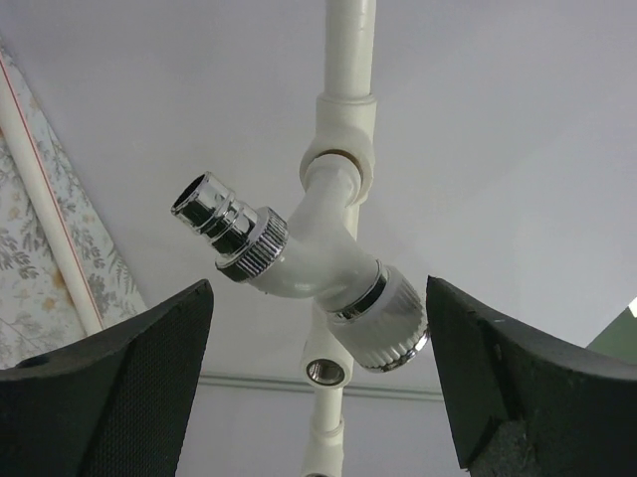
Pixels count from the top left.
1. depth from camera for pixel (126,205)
60.3cm
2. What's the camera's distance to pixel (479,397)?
10.0cm
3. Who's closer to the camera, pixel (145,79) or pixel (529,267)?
pixel (145,79)
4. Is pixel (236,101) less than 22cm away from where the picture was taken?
no
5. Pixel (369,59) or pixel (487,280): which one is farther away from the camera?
pixel (487,280)
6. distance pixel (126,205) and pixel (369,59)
52.1cm
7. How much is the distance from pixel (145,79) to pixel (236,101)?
10.7cm
